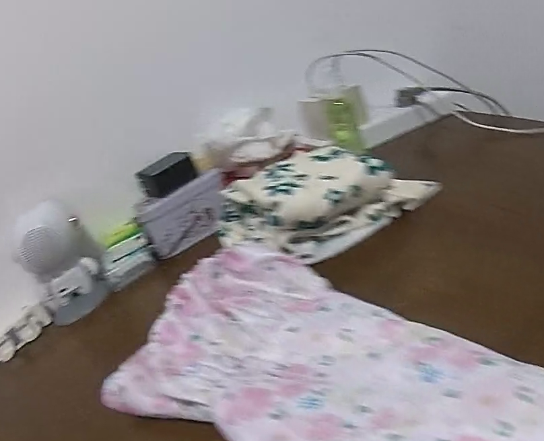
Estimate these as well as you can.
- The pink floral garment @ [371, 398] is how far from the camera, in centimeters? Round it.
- roughly 24 centimetres
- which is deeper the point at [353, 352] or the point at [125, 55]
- the point at [125, 55]
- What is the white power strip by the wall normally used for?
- It is used to supply electricity to several plugged-in devices.
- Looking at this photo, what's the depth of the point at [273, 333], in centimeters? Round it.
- roughly 32 centimetres
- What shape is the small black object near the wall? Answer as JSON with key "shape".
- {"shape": "rectangular box"}
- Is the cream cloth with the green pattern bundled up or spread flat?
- The cream cloth is bundled up.
